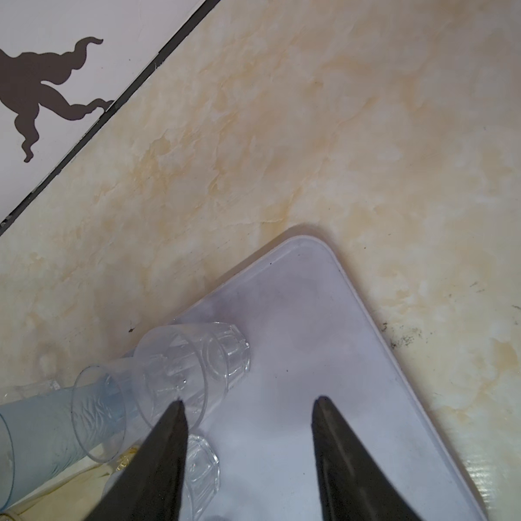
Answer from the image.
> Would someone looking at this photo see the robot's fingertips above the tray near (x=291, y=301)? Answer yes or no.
No.
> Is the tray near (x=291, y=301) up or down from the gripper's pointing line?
down
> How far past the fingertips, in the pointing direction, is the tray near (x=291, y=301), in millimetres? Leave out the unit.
172
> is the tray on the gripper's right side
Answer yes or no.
Yes.
